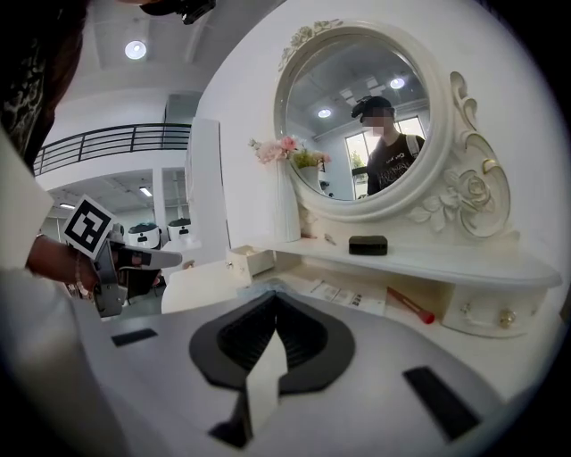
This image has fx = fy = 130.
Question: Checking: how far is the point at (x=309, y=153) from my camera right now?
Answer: Roughly 0.429 m

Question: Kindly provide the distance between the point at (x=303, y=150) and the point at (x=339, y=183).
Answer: Roughly 0.183 m

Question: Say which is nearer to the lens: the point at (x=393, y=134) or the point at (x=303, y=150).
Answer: The point at (x=393, y=134)

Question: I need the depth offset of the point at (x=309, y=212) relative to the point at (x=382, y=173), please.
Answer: Roughly 0.142 m

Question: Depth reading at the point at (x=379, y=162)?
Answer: Roughly 0.249 m

